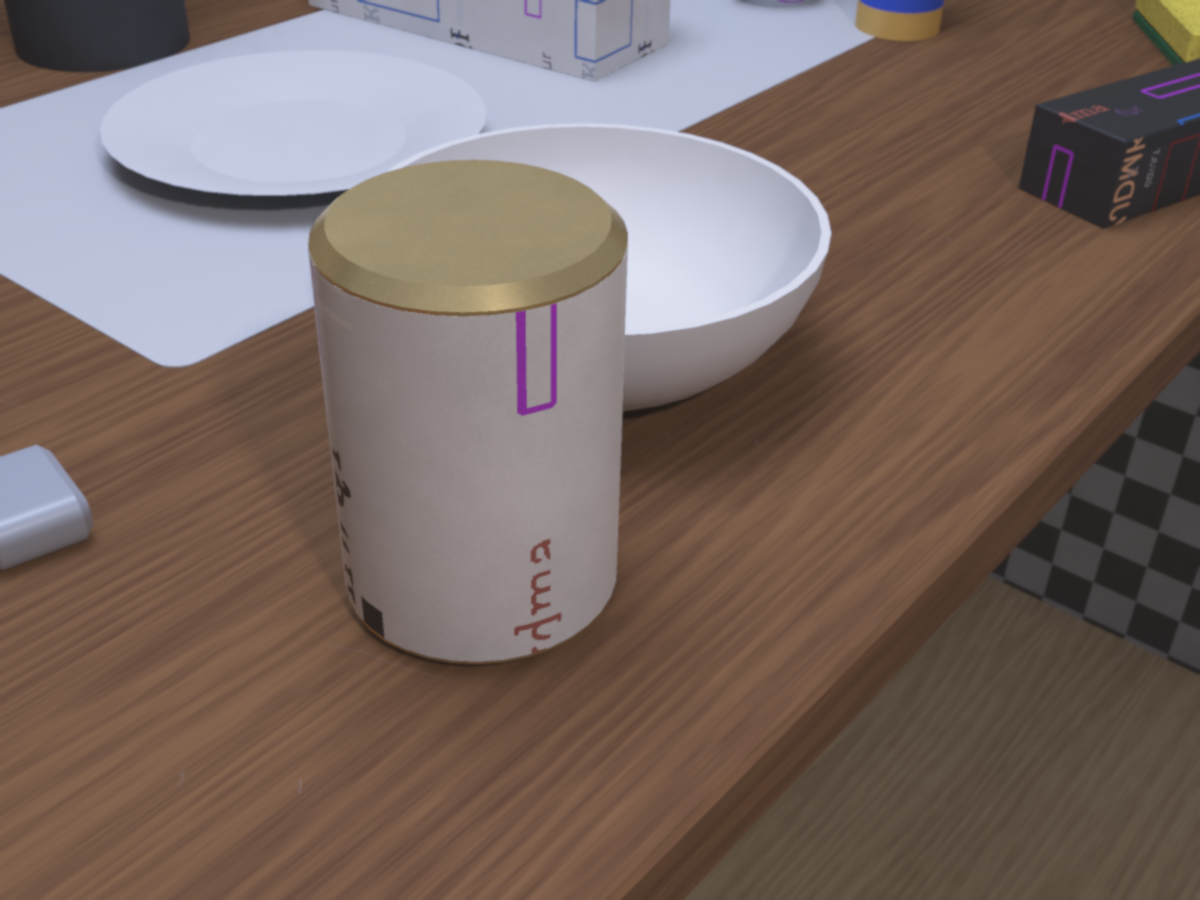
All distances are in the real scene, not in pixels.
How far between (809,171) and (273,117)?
0.246m

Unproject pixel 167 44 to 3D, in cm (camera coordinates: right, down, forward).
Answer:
(-22.1, -20.7, 71.1)

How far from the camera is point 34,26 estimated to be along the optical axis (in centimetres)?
68.6

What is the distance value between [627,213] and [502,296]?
0.236 m

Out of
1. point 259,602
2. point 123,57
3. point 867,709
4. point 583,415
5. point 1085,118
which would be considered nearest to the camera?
point 583,415

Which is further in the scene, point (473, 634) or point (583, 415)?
point (473, 634)

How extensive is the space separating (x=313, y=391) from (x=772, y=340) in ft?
0.500

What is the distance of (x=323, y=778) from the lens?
326 mm

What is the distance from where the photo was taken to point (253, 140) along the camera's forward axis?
2.029 ft

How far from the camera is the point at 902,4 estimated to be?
74.6 centimetres

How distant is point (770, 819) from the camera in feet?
4.770

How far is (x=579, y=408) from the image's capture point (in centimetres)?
32.1

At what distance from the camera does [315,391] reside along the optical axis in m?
0.461

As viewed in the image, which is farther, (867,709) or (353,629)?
(867,709)

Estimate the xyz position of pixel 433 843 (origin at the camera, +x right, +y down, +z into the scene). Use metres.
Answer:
(-0.037, 0.088, 0.311)

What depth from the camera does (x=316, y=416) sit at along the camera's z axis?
44.9 cm

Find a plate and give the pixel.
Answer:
(288, 121)

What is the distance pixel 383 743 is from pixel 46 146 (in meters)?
0.400
